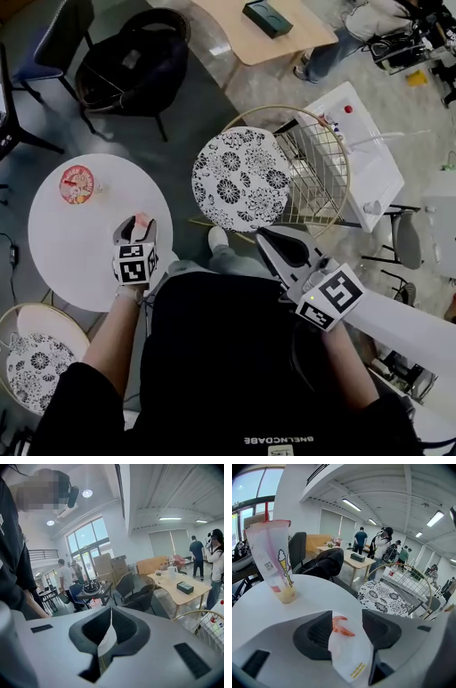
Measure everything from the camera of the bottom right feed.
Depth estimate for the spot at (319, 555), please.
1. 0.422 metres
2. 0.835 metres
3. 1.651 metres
2
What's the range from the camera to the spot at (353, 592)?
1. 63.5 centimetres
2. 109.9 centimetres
2
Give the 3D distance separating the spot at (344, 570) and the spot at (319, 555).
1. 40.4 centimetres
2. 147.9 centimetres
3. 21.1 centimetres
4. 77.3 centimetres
2
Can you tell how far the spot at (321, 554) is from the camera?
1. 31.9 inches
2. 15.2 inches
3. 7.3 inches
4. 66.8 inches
1
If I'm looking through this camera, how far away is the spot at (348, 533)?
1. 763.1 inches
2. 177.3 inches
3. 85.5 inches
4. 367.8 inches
2
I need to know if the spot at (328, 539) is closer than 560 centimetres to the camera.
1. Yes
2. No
1
